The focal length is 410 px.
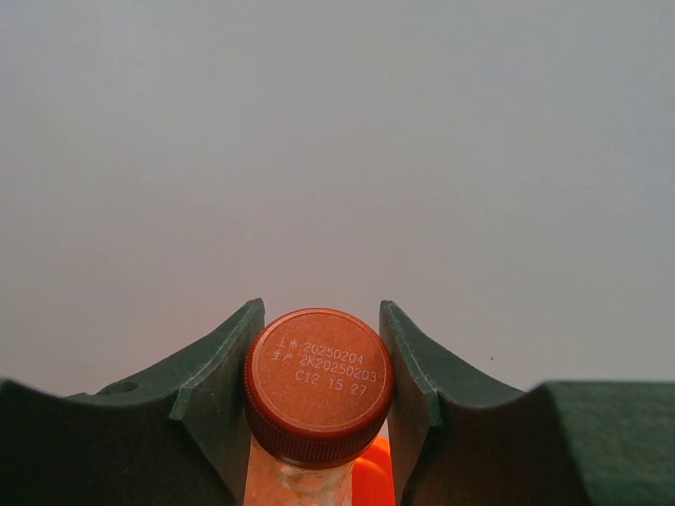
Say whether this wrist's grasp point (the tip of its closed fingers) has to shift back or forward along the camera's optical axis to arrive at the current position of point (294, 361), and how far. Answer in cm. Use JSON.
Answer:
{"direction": "back", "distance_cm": 4.5}

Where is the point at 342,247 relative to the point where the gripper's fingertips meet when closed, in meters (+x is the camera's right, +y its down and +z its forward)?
(0.008, -0.029, 0.247)

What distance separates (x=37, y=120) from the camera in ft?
1.22

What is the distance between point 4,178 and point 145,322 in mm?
183

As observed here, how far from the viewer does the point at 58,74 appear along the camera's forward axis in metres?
0.37

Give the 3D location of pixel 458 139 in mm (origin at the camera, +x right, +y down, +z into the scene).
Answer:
(109, -110, 382)

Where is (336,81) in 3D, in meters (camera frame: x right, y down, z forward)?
(-0.004, -0.160, 0.374)

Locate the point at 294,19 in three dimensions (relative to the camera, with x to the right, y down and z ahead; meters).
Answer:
(-0.041, -0.213, 0.366)

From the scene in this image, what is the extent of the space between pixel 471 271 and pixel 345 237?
0.13m

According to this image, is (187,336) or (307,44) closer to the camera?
(307,44)

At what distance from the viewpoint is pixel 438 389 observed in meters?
0.07

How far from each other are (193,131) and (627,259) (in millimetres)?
429

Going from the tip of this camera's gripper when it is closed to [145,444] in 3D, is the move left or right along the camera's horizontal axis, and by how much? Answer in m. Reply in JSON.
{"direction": "left", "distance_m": 0.021}

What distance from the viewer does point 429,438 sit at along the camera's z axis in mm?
65

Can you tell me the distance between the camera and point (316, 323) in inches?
4.46

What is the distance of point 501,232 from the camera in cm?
39.4

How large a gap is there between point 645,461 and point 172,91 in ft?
1.37

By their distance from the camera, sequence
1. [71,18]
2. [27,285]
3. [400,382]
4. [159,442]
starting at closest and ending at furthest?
[159,442] → [400,382] → [71,18] → [27,285]

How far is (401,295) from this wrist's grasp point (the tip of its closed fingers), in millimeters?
263

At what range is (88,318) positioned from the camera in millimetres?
401

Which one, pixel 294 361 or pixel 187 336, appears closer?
pixel 294 361

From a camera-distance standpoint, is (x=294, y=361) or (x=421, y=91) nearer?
(x=294, y=361)

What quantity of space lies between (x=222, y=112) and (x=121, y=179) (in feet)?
0.37

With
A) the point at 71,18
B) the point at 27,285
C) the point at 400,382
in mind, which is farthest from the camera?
the point at 27,285

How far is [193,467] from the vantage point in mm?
75

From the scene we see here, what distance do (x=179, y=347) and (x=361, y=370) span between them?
0.35 metres

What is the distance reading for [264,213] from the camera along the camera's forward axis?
39.0cm
